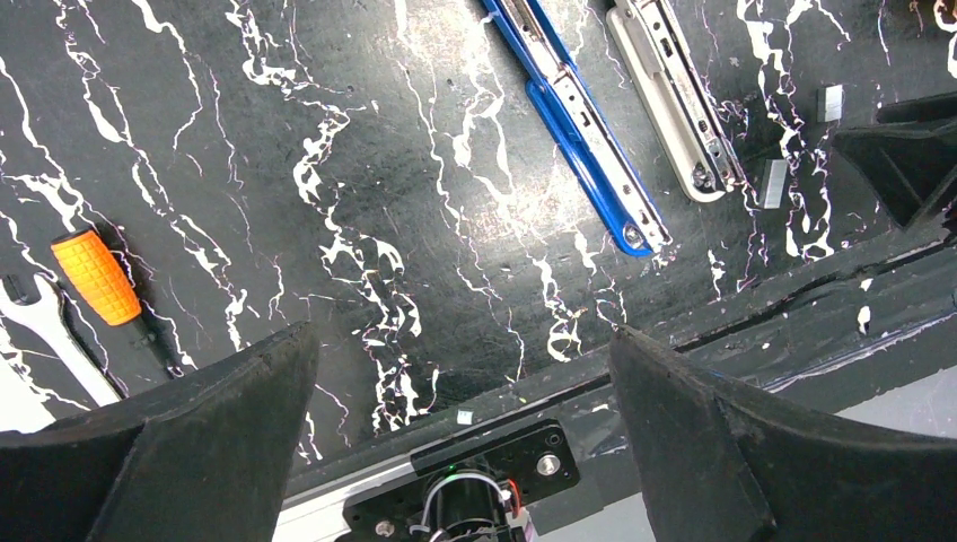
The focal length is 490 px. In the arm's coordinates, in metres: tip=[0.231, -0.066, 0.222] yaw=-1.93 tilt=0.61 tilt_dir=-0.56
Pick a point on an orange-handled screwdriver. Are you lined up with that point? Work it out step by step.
Orange-handled screwdriver: at (81, 253)
Going straight down, the gripper lands at: (426, 219)
Error right in the picture ≈ -0.217 m
Error up in the picture ≈ -0.013 m
Picture right, in the arm's axes = (cos(yaw), sin(yaw)) = (cos(-1.93), sin(-1.93)) = (-0.352, -0.936)
Picture up, in the arm's axes = (-sin(yaw), cos(yaw)) = (0.936, -0.352)
Move = error right · picture right + error up · picture up = -0.217 · (-0.352, -0.936) + (-0.013) · (0.936, -0.352) = (0.064, 0.208) m
New position = tip + move = (0.231, -0.066) + (0.064, 0.208) = (0.295, 0.142) m
Length of the move = √(0.064² + 0.208²) = 0.218 m
Lined up (within 0.02 m)? 0.218 ≥ 0.02, so no
